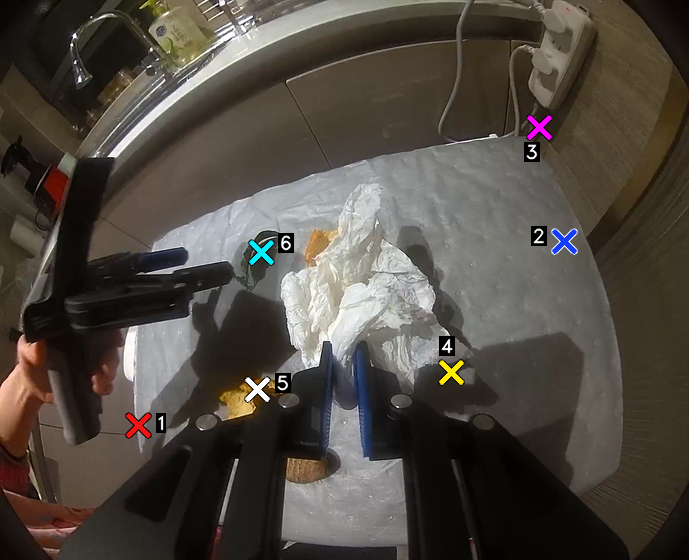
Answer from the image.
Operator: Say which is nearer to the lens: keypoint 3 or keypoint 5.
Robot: keypoint 5
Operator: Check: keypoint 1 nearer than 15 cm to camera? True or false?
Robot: false
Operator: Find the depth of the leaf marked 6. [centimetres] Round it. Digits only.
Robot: 27
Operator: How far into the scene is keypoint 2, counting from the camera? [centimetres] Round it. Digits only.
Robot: 18
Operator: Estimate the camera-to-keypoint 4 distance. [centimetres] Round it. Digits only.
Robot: 18
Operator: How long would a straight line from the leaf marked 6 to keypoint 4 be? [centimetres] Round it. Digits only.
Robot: 22
